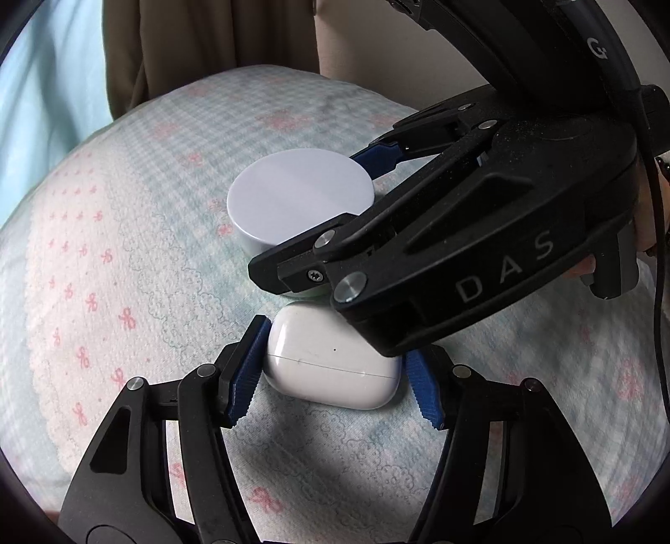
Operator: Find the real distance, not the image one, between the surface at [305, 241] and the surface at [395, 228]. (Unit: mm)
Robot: around 33 millimetres
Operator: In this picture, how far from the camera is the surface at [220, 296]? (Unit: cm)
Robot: around 12.2 centimetres
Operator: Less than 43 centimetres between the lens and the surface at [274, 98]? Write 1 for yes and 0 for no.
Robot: 1
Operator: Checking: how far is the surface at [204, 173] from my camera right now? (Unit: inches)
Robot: around 7.0 inches
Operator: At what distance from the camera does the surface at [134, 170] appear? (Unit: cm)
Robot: around 18.4 centimetres
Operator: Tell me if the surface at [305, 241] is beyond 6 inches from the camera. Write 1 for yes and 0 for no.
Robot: 0
